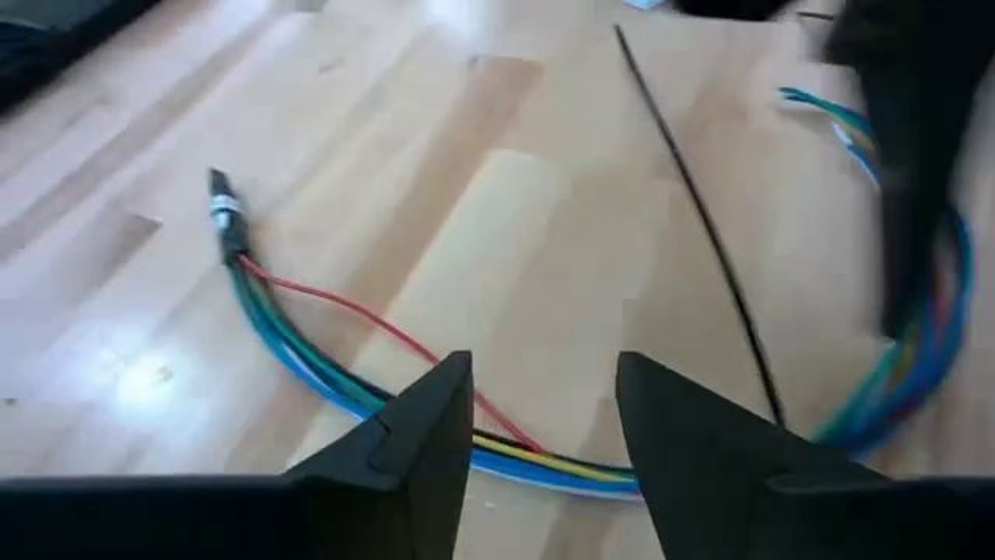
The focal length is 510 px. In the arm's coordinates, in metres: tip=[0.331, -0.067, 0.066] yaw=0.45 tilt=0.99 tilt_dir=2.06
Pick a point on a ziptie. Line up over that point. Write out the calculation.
Ziptie: pixel (711, 238)
Where the gripper would land: (547, 472)
Gap right in the image ≈ 0.074 m
Gap up in the image ≈ 0.093 m
Image right, in the arm's axes = (cos(yaw), sin(yaw)) = (cos(0.45), sin(0.45)) = (0.900, 0.435)
Image up, in the arm's axes = (-sin(yaw), cos(yaw)) = (-0.435, 0.900)
Move = gap right × image right + gap up × image up = 0.074 × (0.900, 0.435) + 0.093 × (-0.435, 0.900) = (0.026, 0.116) m
Target = tip + move = (0.331, -0.067) + (0.026, 0.116) = (0.357, 0.049) m
Length of the move = √(0.026² + 0.116²) = 0.119 m
Already lined up (within 0.02 m)? 0.119 ≥ 0.02, so no
